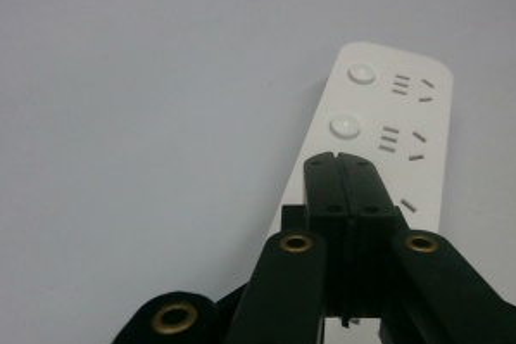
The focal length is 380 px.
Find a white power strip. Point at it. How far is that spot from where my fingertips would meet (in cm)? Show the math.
Where the fingertips would meet: pixel (342, 209), depth ≈ 11.2 cm
White power strip: pixel (383, 109), depth ≈ 19.8 cm
Ahead = object depth − fingertip depth = 19.8 − 11.2 = 8.6 cm
Right of the fingertips ≈ 3.0 cm
Down from the fingertips ≈ -5.1 cm
Distance = √(ahead² + right² + down²) = √(8.6² + 3.0² + (-5.1)²) = 10.4 cm
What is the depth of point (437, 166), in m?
0.179
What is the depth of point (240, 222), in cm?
18.8
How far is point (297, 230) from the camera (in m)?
0.081
